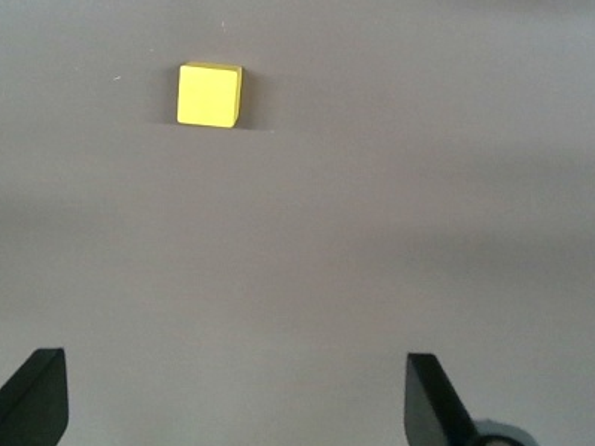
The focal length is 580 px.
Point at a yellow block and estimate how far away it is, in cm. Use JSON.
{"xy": [211, 87], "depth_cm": 49.2}
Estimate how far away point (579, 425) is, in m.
0.620
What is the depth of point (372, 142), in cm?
55.1
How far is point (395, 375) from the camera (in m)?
0.613
